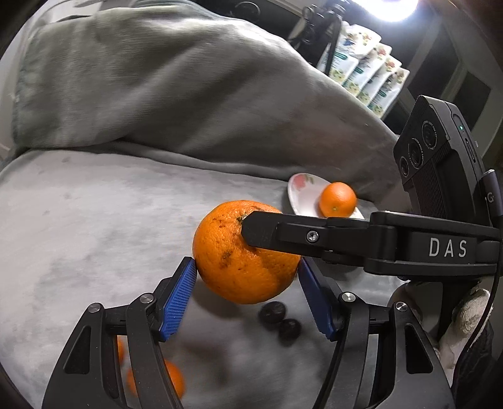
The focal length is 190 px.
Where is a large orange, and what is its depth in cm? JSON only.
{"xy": [241, 273], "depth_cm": 9.7}
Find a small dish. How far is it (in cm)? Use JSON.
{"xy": [306, 188], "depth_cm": 31.6}
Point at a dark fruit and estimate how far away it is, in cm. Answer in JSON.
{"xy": [273, 313], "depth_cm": 15.6}
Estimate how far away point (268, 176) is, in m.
0.33
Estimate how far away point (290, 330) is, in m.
0.15
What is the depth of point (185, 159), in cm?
26.1
